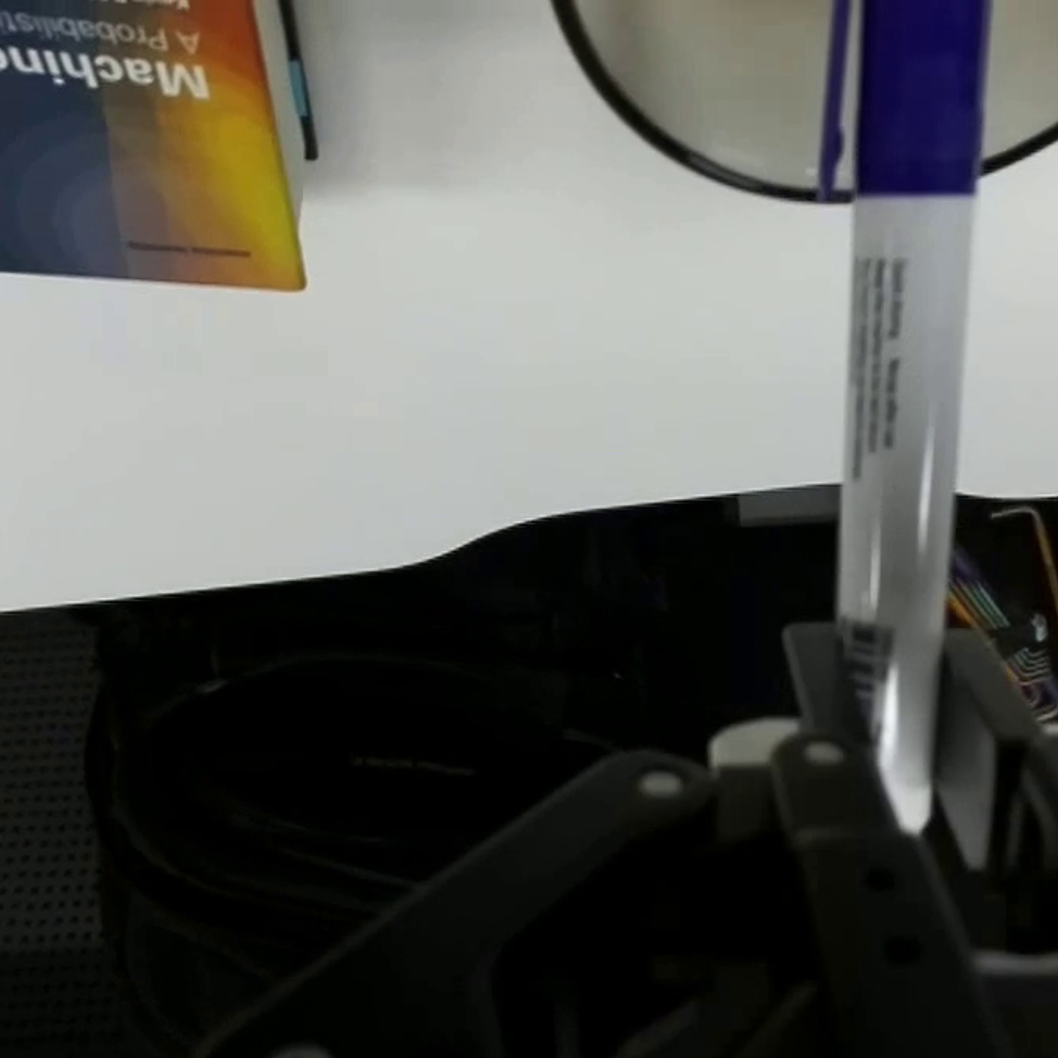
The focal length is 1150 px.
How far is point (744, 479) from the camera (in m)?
0.440
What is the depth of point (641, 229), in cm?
32.0
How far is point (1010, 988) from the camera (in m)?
0.094
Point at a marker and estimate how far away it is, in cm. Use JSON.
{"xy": [920, 123], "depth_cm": 13.2}
